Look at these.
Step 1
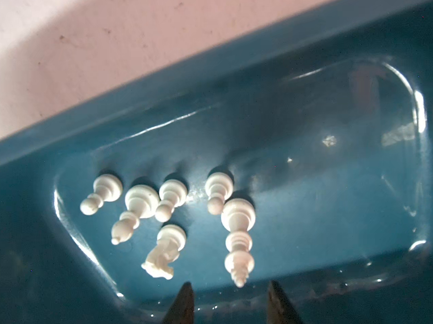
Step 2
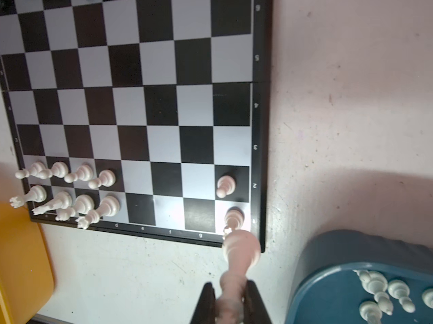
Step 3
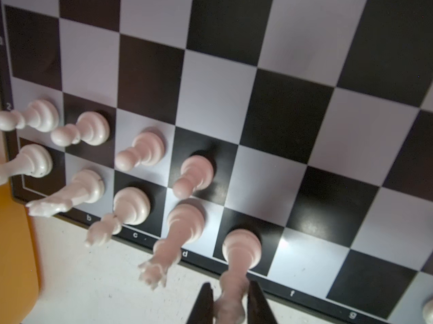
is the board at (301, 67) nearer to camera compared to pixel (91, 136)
yep
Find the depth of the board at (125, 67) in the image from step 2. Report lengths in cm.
20.6 centimetres
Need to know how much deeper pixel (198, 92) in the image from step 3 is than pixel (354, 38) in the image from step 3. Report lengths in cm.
2.1 centimetres
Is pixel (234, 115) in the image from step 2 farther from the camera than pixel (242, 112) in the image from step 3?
yep
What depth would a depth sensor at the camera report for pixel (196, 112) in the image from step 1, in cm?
11.5 centimetres
